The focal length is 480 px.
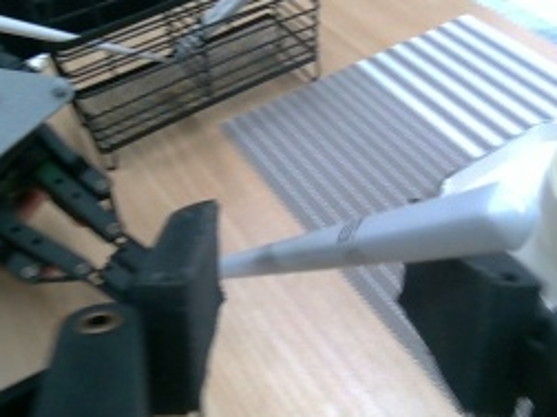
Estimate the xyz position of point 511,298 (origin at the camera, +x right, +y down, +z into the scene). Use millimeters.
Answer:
(34, 13, 70)

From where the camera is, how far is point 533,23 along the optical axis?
1576mm

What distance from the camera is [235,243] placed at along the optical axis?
13.37 inches

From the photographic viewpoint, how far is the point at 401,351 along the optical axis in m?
0.288

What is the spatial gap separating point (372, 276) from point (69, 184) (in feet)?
0.637

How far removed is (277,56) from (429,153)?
0.594ft

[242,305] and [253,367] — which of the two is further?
[242,305]

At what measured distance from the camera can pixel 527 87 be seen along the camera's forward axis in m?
0.434

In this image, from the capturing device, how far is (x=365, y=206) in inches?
13.99

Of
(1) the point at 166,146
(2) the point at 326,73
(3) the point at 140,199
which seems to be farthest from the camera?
(2) the point at 326,73

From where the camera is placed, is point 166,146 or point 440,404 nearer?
point 440,404

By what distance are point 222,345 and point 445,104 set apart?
11.09 inches

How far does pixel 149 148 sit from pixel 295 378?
0.224 metres

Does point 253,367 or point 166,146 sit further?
point 166,146

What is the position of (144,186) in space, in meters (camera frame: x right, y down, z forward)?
(-0.105, -0.017, 0.375)

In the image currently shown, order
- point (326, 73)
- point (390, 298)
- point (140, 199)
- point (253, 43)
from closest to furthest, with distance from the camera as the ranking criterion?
point (390, 298), point (140, 199), point (326, 73), point (253, 43)

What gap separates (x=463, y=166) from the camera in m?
0.352

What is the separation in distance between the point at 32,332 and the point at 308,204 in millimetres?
205

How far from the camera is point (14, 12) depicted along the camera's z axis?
1.120 meters

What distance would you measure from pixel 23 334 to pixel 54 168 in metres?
0.134

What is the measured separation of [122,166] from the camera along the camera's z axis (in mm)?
389

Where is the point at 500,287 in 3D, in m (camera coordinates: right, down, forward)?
(0.032, 0.011, 0.069)

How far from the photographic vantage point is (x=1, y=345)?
0.978 ft
